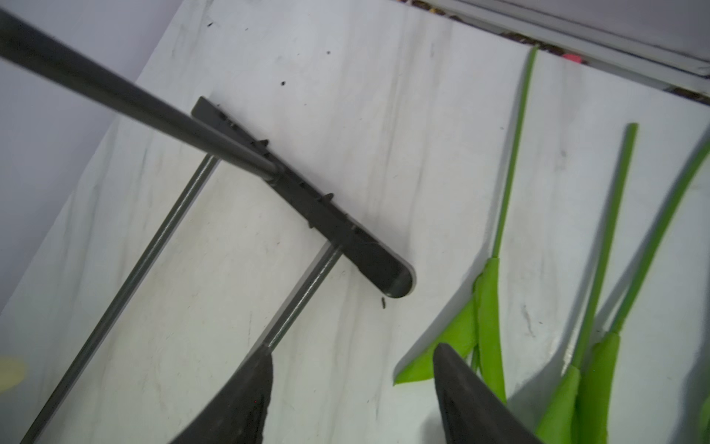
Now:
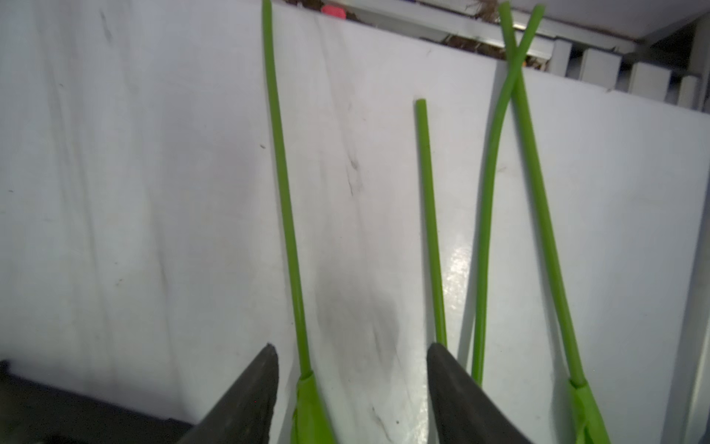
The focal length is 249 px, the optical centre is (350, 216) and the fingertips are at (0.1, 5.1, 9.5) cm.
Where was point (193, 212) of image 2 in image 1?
[447, 153]
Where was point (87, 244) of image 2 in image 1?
[386, 153]
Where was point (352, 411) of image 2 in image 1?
[509, 301]
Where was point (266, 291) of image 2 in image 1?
[475, 208]
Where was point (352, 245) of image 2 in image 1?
[545, 201]
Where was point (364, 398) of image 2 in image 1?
[520, 296]
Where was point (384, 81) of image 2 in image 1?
[604, 108]
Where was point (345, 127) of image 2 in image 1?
[563, 130]
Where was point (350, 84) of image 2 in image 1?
[576, 105]
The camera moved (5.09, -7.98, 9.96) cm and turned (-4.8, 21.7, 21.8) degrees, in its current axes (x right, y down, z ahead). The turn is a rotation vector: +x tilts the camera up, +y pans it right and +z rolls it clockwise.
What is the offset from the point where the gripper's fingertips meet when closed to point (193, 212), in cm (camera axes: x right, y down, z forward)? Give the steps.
Same point in image 1: (447, 153)
Lens distortion: small
With the camera's turn undone = (447, 153) rotated by (4.8, -21.7, -21.8) degrees = (319, 121)
Parallax in x = 319 - 193 = 126 px
Pixels from centre = 319 - 350 = -31 px
Depth = (focal length * move right - pixels from centre * move ahead) / parallax = (249 * 5.09 - (-31) * 9.96) / 126 = (1267.41 - (-308.76)) / 126 = 1576.17 / 126 = 12.5 cm
Right of the camera = (x - centre x) * depth / focal length = (193 - 350) * 12.5 / 249 = -7.9 cm
Down from the camera = (y - centre y) * depth / focal length = (212 - 216) * 12.5 / 249 = -0.2 cm
From the fingertips = (right, down, depth) - fingertips = (-7.9, -0.2, 12.5) - (0.1, 5.1, 9.5) = (-8.0, -5.3, 3.0) cm
Between the fingers? no
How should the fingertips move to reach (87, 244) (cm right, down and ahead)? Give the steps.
Same point in image 1: (386, 153)
Lens distortion: small
With the camera's turn undone = (386, 153) rotated by (4.8, -21.7, -21.8) degrees = (260, 137)
Parallax in x = 260 - 87 = 173 px
Pixels from centre = 260 - 350 = -90 px
Depth = (focal length * move right - pixels from centre * move ahead) / parallax = (249 * 5.09 - (-90) * 9.96) / 173 = (1267.41 - (-896.4)) / 173 = 2163.81 / 173 = 12.5 cm
Right of the camera = (x - centre x) * depth / focal length = (87 - 350) * 12.5 / 249 = -13.2 cm
Down from the camera = (y - centre y) * depth / focal length = (244 - 216) * 12.5 / 249 = 1.4 cm
From the fingertips = (right, down, depth) - fingertips = (-13.2, 1.4, 12.5) - (0.1, 5.1, 9.5) = (-13.3, -3.7, 3.0) cm
Between the fingers? no
